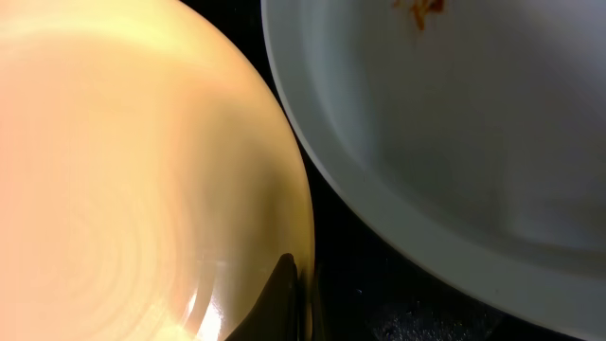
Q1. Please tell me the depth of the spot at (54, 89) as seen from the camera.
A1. 0.11 m

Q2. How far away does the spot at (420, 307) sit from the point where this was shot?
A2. 0.10 m

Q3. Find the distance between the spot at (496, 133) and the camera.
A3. 0.09 m

